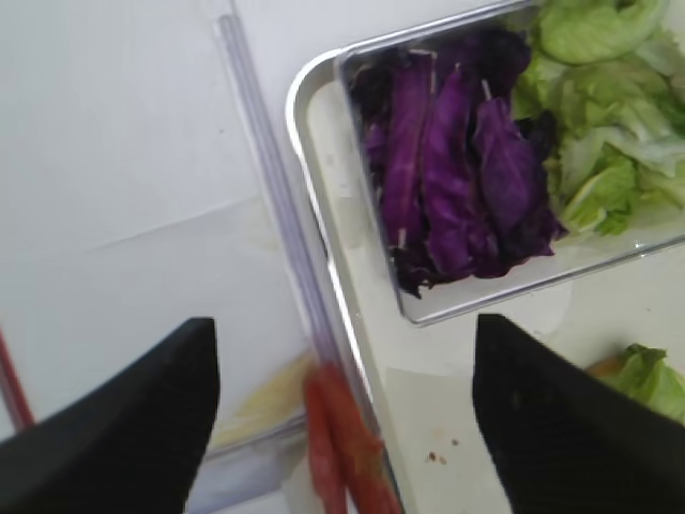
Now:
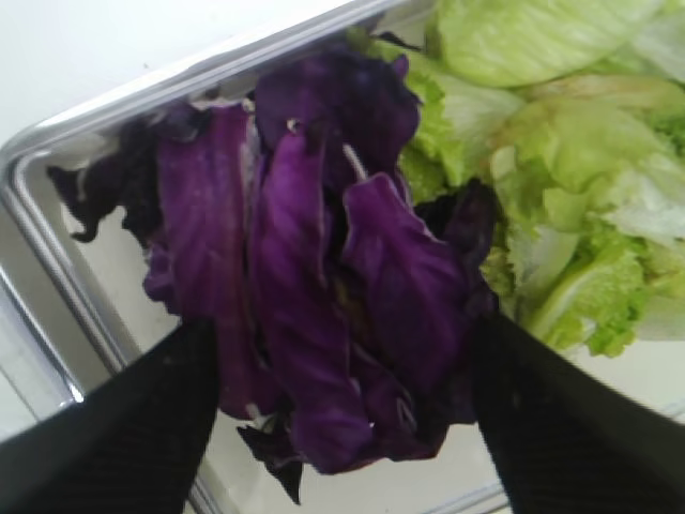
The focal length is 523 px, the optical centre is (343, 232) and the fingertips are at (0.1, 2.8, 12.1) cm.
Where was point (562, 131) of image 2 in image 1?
[599, 78]
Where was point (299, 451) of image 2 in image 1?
[430, 255]
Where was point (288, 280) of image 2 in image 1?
[442, 150]
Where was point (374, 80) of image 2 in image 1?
[508, 42]
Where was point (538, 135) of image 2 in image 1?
[587, 77]
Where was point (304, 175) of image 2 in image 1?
[459, 93]
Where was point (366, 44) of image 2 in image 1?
[506, 25]
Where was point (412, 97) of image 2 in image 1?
[528, 49]
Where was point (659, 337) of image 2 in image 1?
[643, 225]
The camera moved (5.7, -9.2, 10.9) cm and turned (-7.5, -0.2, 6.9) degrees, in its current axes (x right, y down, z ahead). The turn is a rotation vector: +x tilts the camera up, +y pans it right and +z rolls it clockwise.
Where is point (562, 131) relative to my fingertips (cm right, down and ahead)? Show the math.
Match in image 1: (599, 78)
Lens distortion: small
Corrected for the turn = (599, 78) rotated by (7.5, 0.2, -6.9) degrees = (589, -32)
Parallax in y = -32 - 131 = -163 px
Pixels from centre = -32 - 232 = -264 px
Depth = (focal length × move down - pixels from centre × move ahead) / parallax = (523 × (-9.2) - (-264) × 10.9) / (-163) = (-4811.6 - (-2877.6)) / (-163) = -1934 / (-163) = 11.9 cm
Right of the camera = (x - centre x) × depth / focal length = (562 - 343) × 11.9 / 523 = 5.0 cm
Down from the camera = (y - centre y) × depth / focal length = (131 - 232) × 11.9 / 523 = -2.3 cm
From the fingertips = (right, down, depth) - fingertips = (5.0, -2.3, 11.9) - (0.1, 2.8, 12.1) = (4.9, -5.1, -0.2) cm
Is that point where the fingertips would close? no
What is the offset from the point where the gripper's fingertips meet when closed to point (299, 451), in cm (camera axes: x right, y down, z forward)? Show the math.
Match in image 1: (430, 255)
Lens distortion: small
Corrected for the turn = (430, 255) rotated by (7.5, 0.2, -6.9) degrees = (430, 176)
Parallax in y = 176 - 451 = -275 px
Pixels from centre = 176 - 232 = -56 px
Depth = (focal length × move down - pixels from centre × move ahead) / parallax = (523 × (-9.2) - (-56) × 10.9) / (-275) = (-4811.6 - (-610.4)) / (-275) = -4201.2 / (-275) = 15.3 cm
Right of the camera = (x - centre x) × depth / focal length = (299 - 343) × 15.3 / 523 = -1.3 cm
Down from the camera = (y - centre y) × depth / focal length = (451 - 232) × 15.3 / 523 = 6.4 cm
From the fingertips = (right, down, depth) - fingertips = (-1.3, 6.4, 15.3) - (0.1, 2.8, 12.1) = (-1.4, 3.6, 3.2) cm
Is that point where the fingertips would close? no
